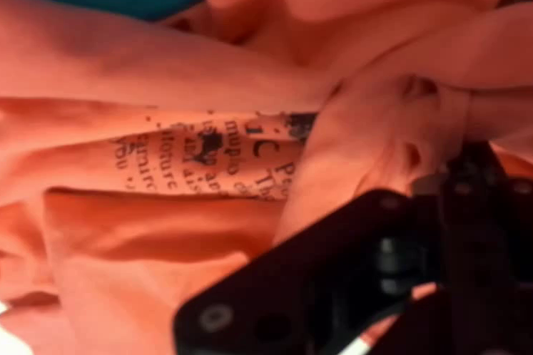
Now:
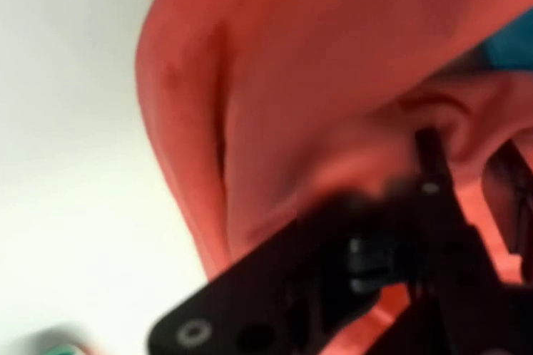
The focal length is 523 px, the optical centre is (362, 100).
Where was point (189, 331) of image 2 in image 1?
on the gripper
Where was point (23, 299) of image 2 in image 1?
out of view
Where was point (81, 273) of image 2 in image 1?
out of view
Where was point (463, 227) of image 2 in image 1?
on the gripper
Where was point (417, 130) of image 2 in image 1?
moved
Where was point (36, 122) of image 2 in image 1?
out of view
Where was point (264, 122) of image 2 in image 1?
out of view
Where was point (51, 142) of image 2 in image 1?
out of view
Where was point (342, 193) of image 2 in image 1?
on the gripper
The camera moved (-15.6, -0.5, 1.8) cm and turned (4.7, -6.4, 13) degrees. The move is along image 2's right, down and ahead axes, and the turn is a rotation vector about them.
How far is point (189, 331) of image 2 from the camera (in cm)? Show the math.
In image 1: it moves with the camera, so can't triangulate
Depth ≈ 8.3 cm
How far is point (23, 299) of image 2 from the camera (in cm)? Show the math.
In image 1: out of view, so can't triangulate
Depth ≈ 23.4 cm
